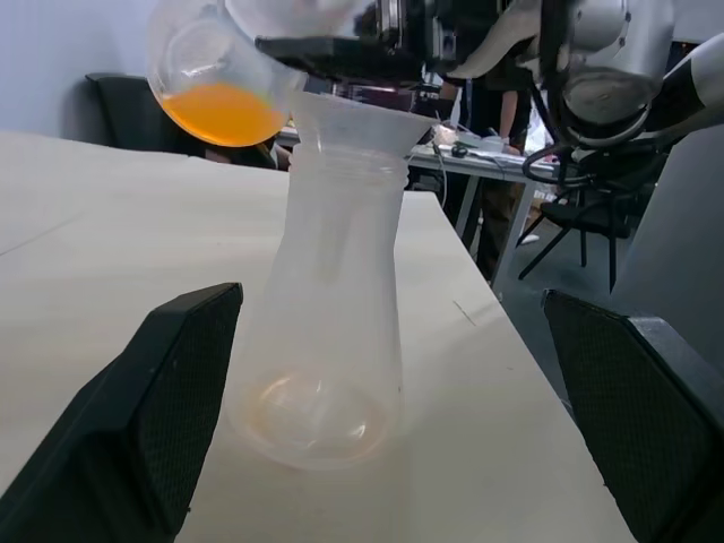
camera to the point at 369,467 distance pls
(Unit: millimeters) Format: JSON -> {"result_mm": 187}
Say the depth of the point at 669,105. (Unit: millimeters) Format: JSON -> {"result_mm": 338}
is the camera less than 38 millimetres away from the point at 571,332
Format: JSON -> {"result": false}
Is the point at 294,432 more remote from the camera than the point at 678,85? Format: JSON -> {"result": false}
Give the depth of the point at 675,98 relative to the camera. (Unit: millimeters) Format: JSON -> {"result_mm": 334}
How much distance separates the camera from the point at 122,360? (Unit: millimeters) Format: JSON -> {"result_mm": 64}
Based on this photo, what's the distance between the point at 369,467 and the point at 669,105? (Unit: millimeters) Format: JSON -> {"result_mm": 347}
